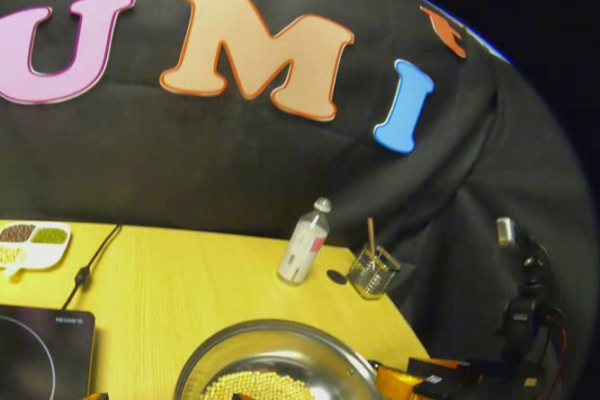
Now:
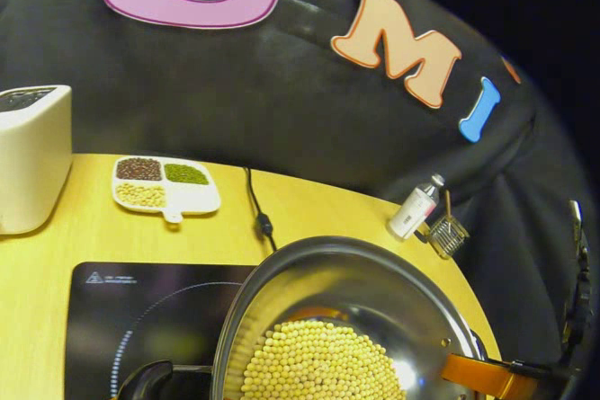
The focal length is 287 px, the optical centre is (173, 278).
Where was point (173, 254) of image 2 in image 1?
[3, 298]
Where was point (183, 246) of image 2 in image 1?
[15, 293]
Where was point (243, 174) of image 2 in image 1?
[107, 233]
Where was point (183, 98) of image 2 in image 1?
[53, 170]
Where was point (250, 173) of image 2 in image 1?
[118, 231]
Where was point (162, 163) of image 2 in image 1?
[37, 227]
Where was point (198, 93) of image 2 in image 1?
[62, 164]
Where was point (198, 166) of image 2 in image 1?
[66, 228]
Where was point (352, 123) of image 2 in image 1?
[221, 163]
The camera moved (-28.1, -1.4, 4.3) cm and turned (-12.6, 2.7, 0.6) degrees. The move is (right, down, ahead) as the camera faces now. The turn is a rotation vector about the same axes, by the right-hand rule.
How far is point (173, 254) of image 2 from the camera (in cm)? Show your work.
In image 1: (3, 298)
Lens distortion: too large to triangulate
Depth by eye ≈ 32.3 cm
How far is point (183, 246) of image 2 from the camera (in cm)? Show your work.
In image 1: (15, 293)
Lens distortion: too large to triangulate
Depth by eye ≈ 33.4 cm
